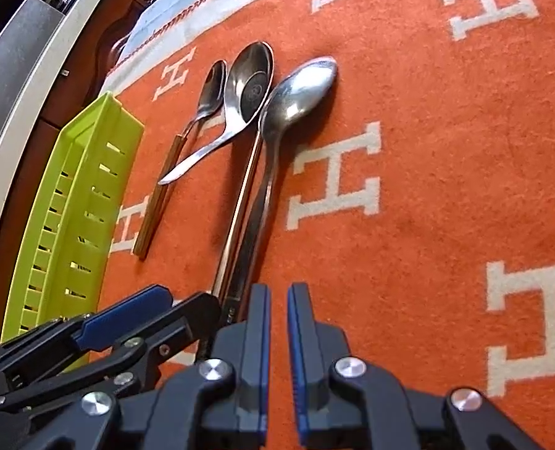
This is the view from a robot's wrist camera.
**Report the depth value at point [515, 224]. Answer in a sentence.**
From where the picture was taken, point [515, 224] is about 0.111 m away.

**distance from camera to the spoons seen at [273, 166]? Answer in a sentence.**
From where the picture was taken, the spoons seen at [273, 166] are about 0.183 m away.

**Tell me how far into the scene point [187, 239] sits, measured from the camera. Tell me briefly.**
Point [187, 239] lies at roughly 0.218 m from the camera.

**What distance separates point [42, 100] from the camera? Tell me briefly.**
The distance from the camera to point [42, 100] is 0.454 m.

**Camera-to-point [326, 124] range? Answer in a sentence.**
The distance between the camera and point [326, 124] comes out to 0.180 m.

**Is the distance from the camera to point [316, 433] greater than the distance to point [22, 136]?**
no

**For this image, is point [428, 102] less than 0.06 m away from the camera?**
no

